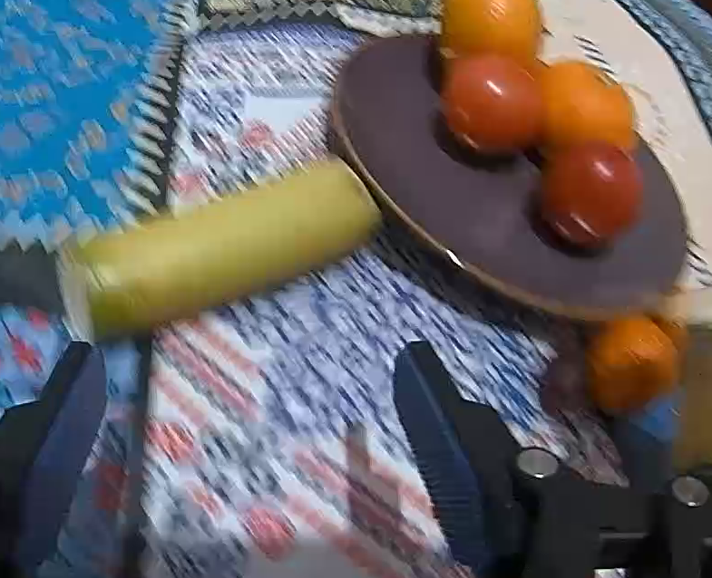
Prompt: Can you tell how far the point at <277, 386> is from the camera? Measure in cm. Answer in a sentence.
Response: From the lens, the point at <277, 386> is about 17.8 cm away.

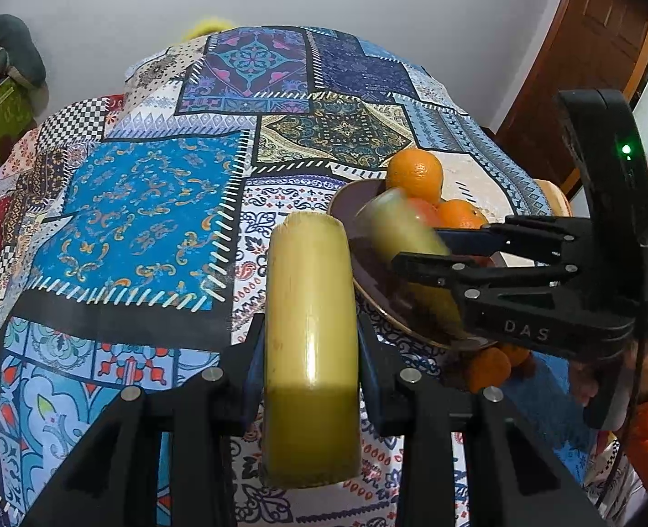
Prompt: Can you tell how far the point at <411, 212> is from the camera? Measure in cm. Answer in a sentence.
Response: From the lens, the point at <411, 212> is about 17.7 cm away.

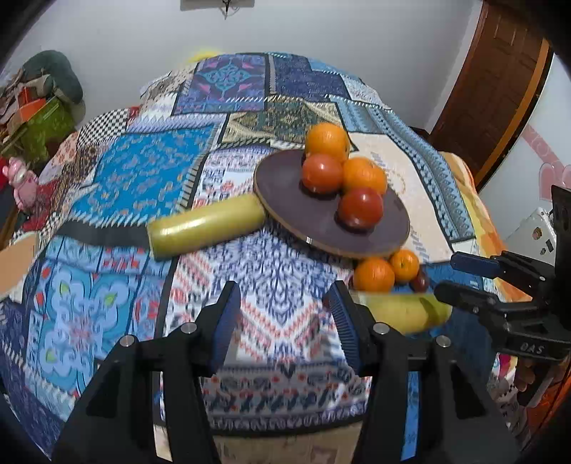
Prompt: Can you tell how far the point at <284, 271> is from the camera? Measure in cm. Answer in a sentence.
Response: From the lens, the point at <284, 271> is about 18.6 cm away.

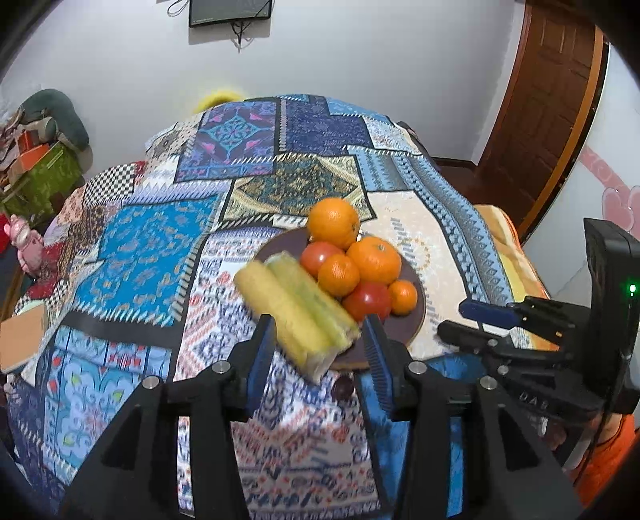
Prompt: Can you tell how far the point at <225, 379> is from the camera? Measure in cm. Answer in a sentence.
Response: From the lens, the point at <225, 379> is about 6.8 cm away.

